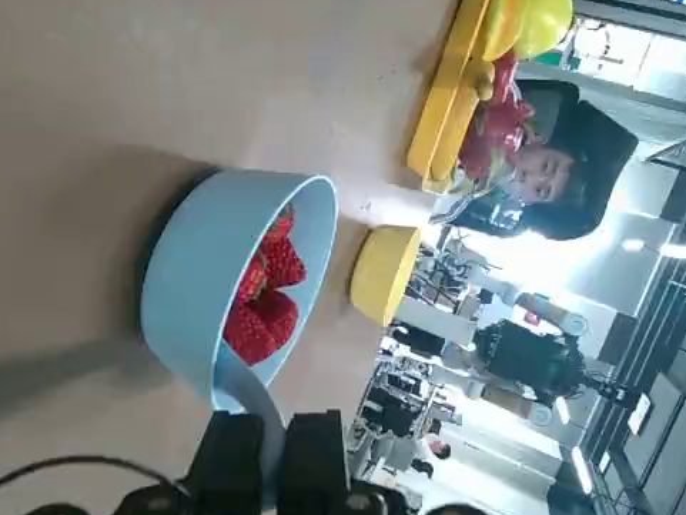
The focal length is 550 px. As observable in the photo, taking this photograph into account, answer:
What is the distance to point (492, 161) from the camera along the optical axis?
2.365 feet

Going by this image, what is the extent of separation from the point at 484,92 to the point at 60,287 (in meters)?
0.491

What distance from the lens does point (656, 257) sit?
6.193 m

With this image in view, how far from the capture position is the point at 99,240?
0.645 ft

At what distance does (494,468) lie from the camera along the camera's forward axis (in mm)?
6803

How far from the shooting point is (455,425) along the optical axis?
275.63 inches

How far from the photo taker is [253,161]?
29.0cm

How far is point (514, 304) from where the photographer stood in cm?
253.6

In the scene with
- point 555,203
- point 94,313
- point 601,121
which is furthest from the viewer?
point 555,203

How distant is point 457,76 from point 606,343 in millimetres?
6589

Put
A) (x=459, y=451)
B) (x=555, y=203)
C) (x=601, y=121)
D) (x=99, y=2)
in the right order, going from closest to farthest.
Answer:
(x=99, y=2), (x=601, y=121), (x=555, y=203), (x=459, y=451)

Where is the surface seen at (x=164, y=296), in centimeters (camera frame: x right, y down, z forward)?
(-7.0, 1.5, 21.2)

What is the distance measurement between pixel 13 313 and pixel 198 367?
6.8cm

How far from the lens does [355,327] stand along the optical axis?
74.0cm

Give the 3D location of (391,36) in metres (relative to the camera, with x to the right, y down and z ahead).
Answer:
(0.038, -0.173, 0.435)

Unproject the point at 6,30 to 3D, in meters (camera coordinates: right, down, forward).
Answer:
(-0.086, -0.058, 0.136)

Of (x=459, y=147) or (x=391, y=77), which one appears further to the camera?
(x=459, y=147)

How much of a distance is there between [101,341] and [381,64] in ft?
1.029

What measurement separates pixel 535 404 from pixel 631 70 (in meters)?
4.810

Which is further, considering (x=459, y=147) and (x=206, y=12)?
(x=459, y=147)

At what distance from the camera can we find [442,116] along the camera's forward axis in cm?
61.4

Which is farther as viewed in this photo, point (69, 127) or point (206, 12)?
point (206, 12)

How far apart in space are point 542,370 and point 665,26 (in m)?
1.723
